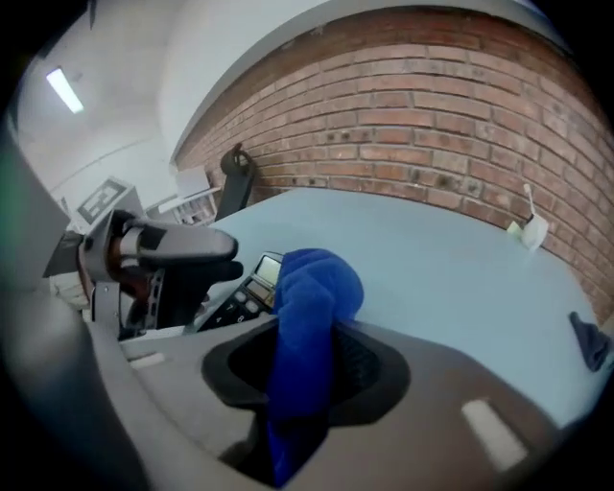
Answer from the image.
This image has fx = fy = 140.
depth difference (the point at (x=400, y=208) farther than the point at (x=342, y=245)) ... 12 cm
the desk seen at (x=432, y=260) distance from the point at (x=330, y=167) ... 50 cm
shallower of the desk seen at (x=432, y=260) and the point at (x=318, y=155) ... the desk seen at (x=432, y=260)
